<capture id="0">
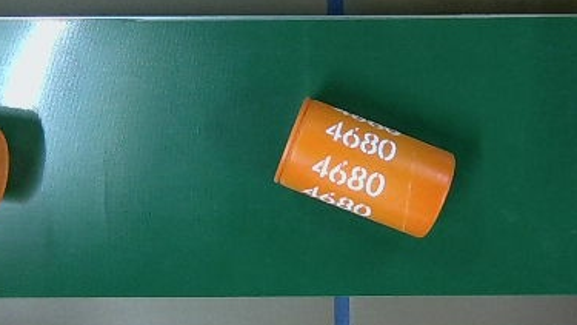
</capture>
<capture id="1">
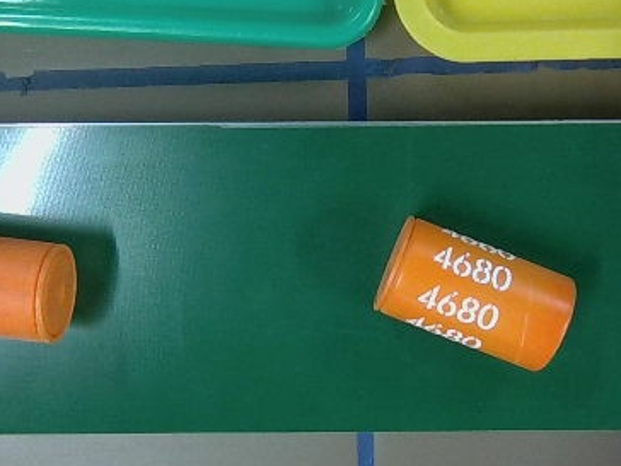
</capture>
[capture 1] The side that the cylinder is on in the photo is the right.
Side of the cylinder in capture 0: right.
